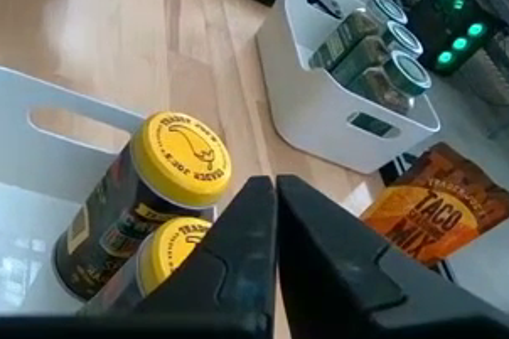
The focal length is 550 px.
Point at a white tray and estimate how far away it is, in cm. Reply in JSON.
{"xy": [317, 107], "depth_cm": 47.2}
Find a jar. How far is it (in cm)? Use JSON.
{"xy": [164, 182], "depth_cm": 23.8}
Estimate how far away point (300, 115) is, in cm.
48.6
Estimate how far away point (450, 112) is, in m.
3.155
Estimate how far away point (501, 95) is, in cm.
349.2
